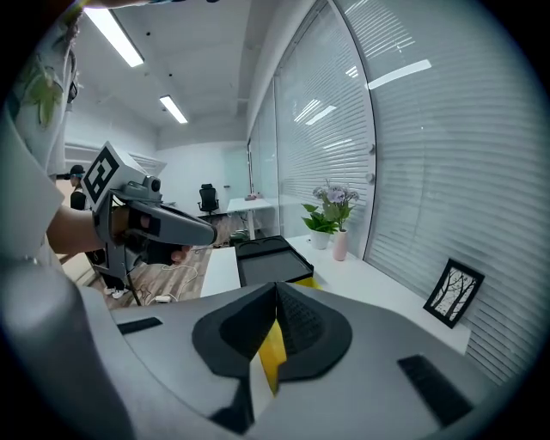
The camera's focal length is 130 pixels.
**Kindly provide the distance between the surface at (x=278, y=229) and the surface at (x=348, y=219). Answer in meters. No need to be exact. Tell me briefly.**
approx 1.3 m

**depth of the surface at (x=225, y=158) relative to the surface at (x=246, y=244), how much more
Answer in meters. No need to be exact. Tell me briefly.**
Looks like 3.8 m.

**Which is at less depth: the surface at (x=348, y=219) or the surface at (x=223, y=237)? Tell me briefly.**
Looks like the surface at (x=348, y=219).

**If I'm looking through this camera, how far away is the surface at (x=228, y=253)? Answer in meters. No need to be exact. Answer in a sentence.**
The camera is 0.6 m from the surface at (x=228, y=253).

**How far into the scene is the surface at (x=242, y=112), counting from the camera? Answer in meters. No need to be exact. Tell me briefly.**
About 3.7 m from the camera.

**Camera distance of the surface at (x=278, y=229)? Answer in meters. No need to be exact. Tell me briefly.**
Roughly 1.8 m.

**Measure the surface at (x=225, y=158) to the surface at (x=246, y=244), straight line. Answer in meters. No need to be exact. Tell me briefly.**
Around 4.8 m, point to point.

